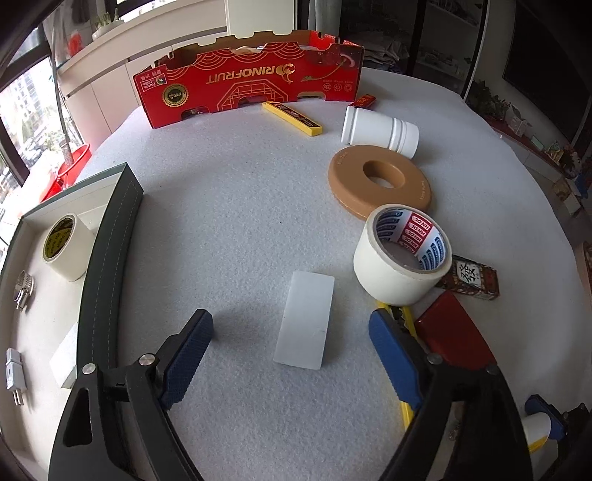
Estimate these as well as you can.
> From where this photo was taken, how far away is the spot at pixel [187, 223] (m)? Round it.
0.15 metres.
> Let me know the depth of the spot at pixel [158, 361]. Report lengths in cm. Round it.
7 centimetres, roughly.
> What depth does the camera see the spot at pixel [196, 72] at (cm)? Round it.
18 centimetres from the camera.
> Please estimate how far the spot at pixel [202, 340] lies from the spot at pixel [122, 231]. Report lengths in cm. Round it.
~10 centimetres
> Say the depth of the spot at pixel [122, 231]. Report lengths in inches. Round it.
I'd say 5 inches.
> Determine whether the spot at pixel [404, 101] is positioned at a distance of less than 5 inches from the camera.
no
